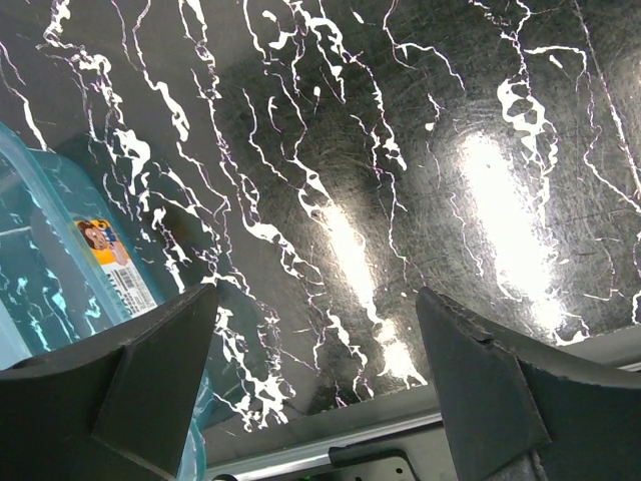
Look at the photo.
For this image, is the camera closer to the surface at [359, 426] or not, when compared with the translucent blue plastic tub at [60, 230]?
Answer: No
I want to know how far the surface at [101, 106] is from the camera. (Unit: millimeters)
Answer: Approx. 348 mm
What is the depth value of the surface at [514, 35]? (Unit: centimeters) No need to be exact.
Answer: Approx. 27 cm
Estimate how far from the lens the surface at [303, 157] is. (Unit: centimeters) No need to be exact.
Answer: Approx. 32 cm
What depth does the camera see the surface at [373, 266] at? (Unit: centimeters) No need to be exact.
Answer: Approx. 32 cm
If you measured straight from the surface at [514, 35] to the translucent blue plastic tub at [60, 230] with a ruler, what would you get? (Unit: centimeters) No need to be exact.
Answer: Approx. 35 cm
